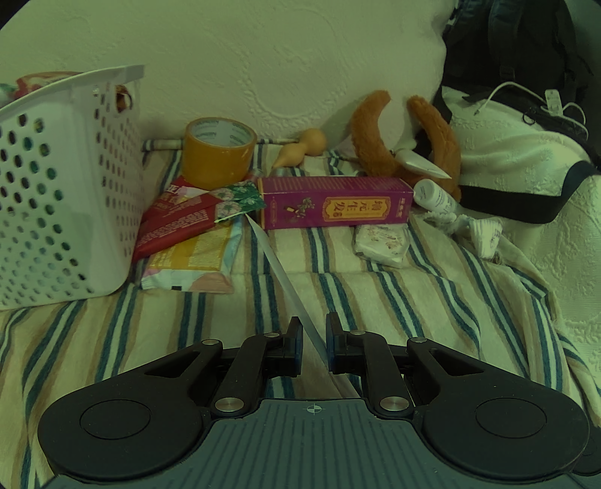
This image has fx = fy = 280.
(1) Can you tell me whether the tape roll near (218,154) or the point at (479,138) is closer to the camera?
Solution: tape roll near (218,154)
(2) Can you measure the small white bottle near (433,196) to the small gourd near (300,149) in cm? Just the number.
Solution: 19.4
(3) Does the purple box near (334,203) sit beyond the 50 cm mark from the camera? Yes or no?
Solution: no
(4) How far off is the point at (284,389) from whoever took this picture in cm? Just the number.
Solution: 16.2
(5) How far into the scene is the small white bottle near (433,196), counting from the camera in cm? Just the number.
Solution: 31.8
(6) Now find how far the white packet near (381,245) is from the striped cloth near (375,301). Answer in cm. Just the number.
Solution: 7.9
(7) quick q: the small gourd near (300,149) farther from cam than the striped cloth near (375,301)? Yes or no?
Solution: yes
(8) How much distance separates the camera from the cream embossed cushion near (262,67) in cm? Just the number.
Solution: 32.7
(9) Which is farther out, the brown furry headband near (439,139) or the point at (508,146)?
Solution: brown furry headband near (439,139)
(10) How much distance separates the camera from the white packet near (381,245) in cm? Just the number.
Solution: 30.0
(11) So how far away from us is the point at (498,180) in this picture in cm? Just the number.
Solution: 34.1
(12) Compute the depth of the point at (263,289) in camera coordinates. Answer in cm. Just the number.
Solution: 23.2
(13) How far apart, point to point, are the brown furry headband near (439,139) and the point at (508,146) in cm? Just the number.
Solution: 11.6
